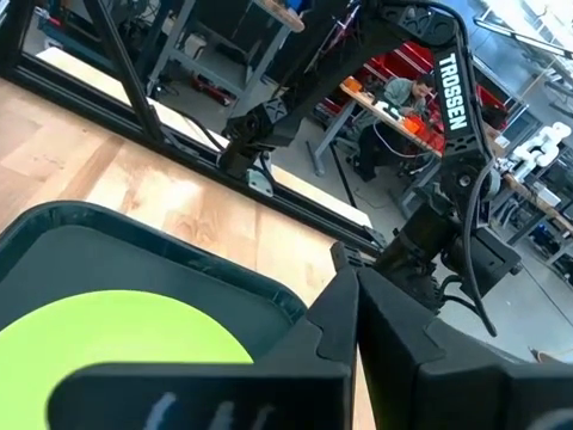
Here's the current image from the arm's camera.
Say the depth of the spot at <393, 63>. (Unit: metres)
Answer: It's roughly 3.748 m from the lens.
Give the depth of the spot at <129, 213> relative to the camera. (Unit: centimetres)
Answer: 49.8 cm.
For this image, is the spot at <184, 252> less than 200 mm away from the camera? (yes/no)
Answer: No.
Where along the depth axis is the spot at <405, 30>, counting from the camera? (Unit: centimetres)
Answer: Close to 46.9 cm.
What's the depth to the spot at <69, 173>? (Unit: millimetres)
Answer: Roughly 493 mm from the viewpoint.
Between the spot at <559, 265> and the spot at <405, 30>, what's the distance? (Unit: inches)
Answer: Around 210.1 in.
